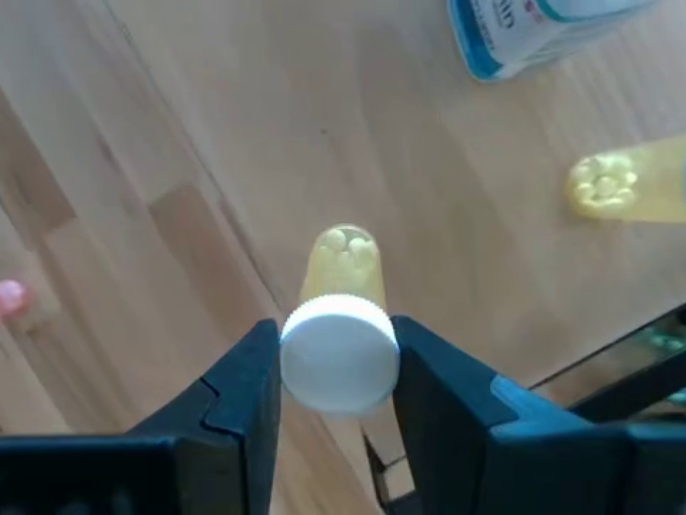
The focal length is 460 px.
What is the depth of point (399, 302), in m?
0.167
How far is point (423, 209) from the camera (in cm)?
16.4
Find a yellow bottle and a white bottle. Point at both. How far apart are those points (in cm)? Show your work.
Yellow bottle: pixel (339, 348), depth ≈ 9.4 cm
White bottle: pixel (515, 33), depth ≈ 12.2 cm
Difference in the image plane ≈ 9.2 cm
Depth difference = 12.2 - 9.4 = 2.8 cm
Distance = √(difference in the image plane² + depth difference²) = √(9.2² + 2.8²) = 9.6 cm
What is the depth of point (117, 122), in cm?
30.5
